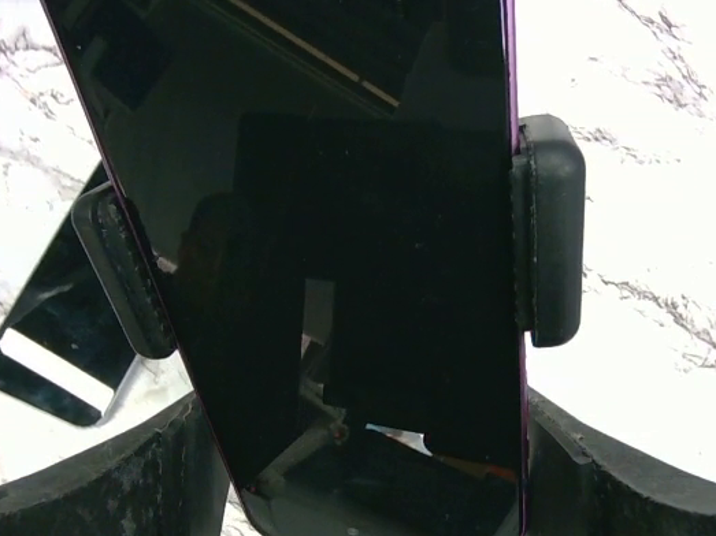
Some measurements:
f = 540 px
Suppose a detector swapped the horizontal pixel positions of the phone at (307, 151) and the small clamp block at (549, 162), with x growing rightward. Would the x-value it gives the small clamp block at (549, 162) be too large or too small? Format: JSON

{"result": "too small"}

If the phone were mistakenly moved to exactly where the small clamp block at (549, 162) is, would it shift to the right or left? Format: JSON

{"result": "right"}

